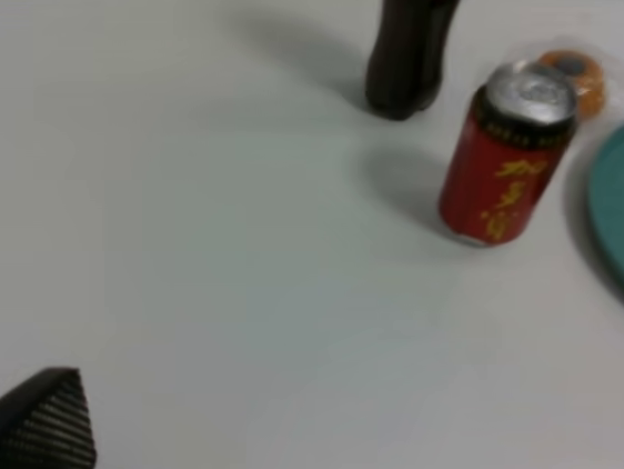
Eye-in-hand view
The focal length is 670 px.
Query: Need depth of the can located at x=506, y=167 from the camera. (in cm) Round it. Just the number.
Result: 40
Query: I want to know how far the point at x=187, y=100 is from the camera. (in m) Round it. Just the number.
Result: 0.53
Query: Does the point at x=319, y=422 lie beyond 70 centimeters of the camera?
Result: No
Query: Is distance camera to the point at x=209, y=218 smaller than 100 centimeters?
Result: Yes
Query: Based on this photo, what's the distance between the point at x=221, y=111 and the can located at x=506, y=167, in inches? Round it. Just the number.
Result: 9
